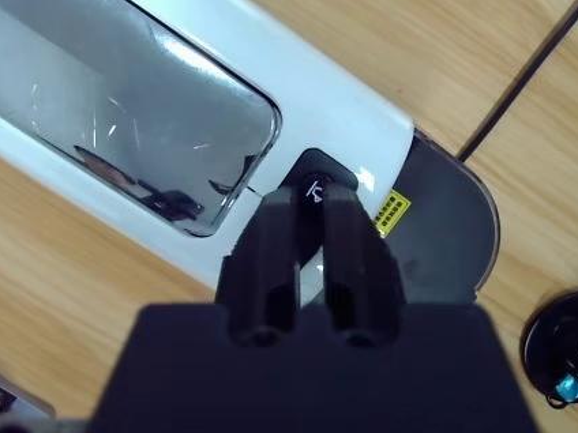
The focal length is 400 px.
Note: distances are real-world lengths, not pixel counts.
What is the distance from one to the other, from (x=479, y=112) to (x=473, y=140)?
2.4cm

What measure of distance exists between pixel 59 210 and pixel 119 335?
12.3cm

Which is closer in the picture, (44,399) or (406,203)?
(406,203)

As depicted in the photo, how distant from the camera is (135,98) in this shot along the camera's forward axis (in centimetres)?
12.0

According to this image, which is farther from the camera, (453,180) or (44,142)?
(453,180)

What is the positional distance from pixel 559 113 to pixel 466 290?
0.23 m

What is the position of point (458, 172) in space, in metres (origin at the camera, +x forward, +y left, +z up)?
(0.171, -0.073, 0.019)

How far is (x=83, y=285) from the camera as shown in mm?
372

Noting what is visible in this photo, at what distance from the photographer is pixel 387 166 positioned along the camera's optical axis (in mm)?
127

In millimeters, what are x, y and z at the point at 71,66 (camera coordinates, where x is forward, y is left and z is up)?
(120, 63, 43)

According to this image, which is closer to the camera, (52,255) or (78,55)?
(78,55)

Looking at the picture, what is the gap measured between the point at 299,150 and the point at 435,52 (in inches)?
9.94

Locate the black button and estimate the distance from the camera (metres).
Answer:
(316, 179), 0.122 metres

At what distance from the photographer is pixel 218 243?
5.12 inches

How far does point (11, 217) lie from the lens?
363 mm

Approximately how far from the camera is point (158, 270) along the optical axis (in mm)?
366

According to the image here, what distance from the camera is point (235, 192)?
124mm

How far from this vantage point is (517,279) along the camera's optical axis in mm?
350
